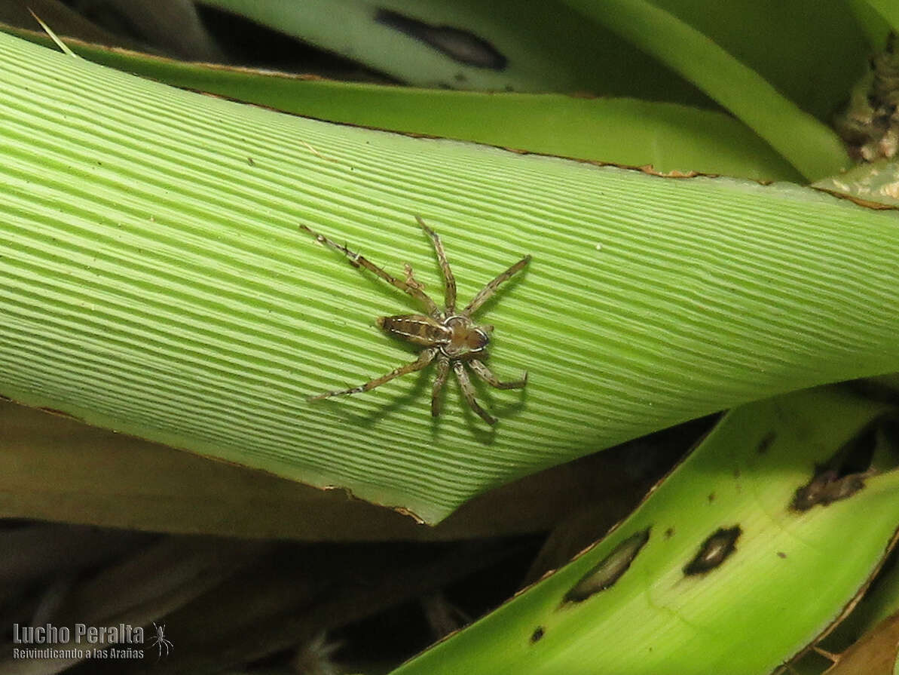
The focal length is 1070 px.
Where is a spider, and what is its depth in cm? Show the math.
Position in the image: (436, 329)
Opposite edges: (303, 225), (495, 421)
Apparent size = sqrt((495 - 303)^2 + (421 - 225)^2) = 274 px
Physical size ≈ 2.8 cm
Depth = focal length * physical size / apparent size = 1070 * 2.8 / 274 = 10.9 cm
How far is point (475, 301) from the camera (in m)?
0.10
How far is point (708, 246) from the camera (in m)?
0.10
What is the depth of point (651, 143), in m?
0.14
